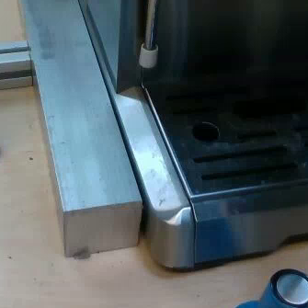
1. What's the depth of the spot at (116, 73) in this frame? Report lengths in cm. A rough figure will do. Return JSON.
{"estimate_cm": 41}
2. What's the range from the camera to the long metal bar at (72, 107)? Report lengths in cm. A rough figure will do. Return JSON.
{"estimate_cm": 41}
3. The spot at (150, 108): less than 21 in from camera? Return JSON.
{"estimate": true}
